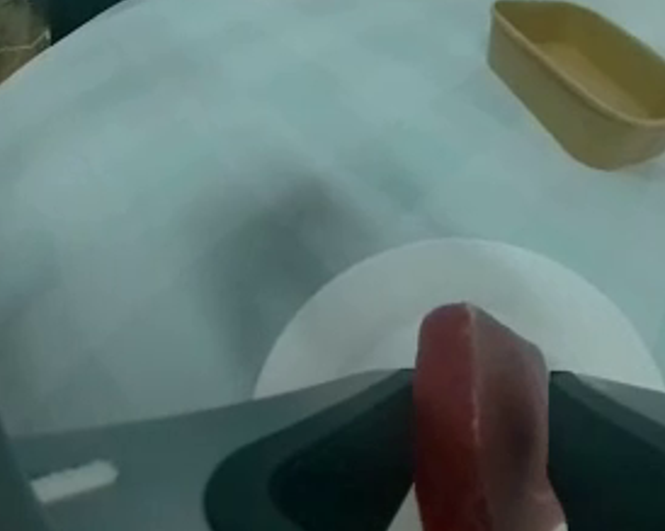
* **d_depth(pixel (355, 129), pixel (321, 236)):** 36 mm
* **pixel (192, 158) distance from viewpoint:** 222 mm
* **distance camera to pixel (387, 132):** 218 mm
